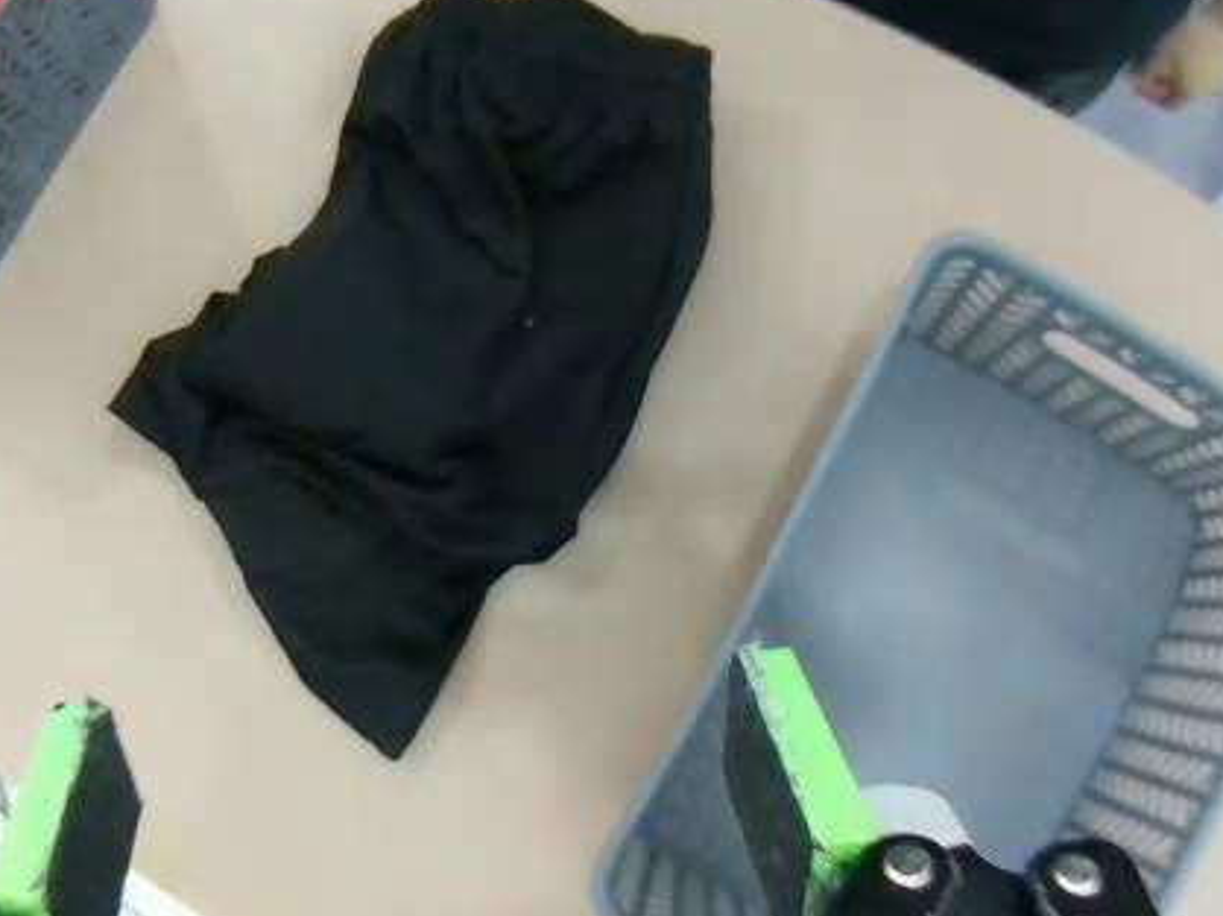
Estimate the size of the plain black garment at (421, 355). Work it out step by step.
Actual size ≈ 33.5 cm
Edges: (249, 589), (657, 39)
Size in pixels = √((657 − 249)² + (589 − 39)²) = 685 px
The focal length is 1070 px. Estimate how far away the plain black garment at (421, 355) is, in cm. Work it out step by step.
Distance = focal length × actual size ÷ size in pixels = 1070 × 33.5 ÷ 685 = 52.3 cm
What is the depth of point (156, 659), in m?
0.540
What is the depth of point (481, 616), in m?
0.518
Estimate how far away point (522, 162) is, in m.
0.507
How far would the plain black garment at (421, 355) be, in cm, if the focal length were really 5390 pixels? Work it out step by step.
Distance = focal length × actual size ÷ size in pixels = 5390 × 33.5 ÷ 685 = 263.6 cm
